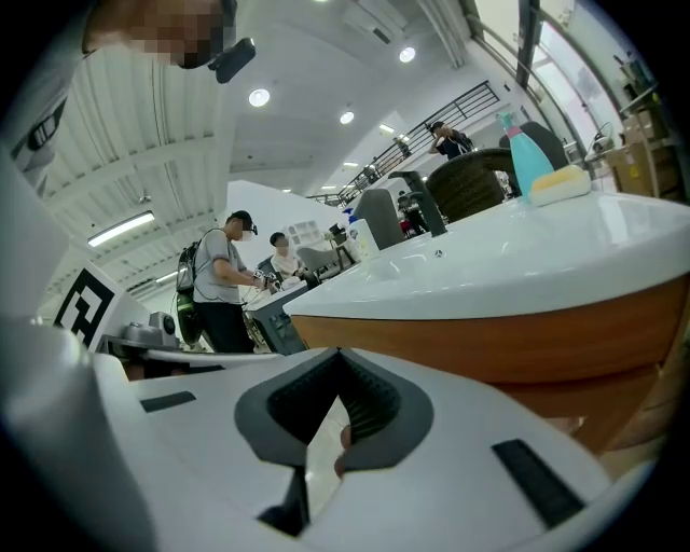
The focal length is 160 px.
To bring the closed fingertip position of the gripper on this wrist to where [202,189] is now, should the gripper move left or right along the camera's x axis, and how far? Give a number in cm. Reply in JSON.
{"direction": "left", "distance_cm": 237.7}

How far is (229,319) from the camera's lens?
0.999 metres

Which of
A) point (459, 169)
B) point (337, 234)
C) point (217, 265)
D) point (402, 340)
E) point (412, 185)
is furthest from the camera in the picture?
point (337, 234)

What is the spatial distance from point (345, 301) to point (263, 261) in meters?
2.700

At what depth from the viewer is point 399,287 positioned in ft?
0.488

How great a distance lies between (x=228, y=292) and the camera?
3.425 feet

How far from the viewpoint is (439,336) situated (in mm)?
119

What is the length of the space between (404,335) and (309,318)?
0.201 m

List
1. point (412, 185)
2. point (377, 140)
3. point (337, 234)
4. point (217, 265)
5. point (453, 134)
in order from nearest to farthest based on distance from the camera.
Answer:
point (412, 185) → point (217, 265) → point (453, 134) → point (337, 234) → point (377, 140)

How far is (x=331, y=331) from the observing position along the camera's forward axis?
0.852 feet

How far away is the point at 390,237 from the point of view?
1.026 meters

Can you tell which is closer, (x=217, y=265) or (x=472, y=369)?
(x=472, y=369)

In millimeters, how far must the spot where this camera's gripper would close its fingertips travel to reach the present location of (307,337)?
298

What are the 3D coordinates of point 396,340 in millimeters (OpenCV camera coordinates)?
(57, 73, 158)

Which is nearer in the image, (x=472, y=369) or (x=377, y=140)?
(x=472, y=369)

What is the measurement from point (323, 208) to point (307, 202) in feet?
1.961

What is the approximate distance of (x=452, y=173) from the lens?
0.474 metres

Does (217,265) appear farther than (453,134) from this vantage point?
No

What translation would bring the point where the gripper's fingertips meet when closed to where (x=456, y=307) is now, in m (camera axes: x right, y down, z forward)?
(0.087, -0.027, -0.008)

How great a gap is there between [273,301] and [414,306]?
1005mm

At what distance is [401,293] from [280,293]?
1121 millimetres

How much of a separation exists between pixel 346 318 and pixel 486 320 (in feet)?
0.521

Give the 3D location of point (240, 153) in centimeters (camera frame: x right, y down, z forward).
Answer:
(-350.0, -405.7, 438.9)

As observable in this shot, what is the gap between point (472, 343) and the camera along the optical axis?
9.8cm

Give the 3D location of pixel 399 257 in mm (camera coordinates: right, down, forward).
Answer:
(152, -35, 414)

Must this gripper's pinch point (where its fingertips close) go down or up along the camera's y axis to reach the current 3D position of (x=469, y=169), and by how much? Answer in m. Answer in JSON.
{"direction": "up", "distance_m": 0.400}

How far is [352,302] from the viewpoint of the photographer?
188 millimetres
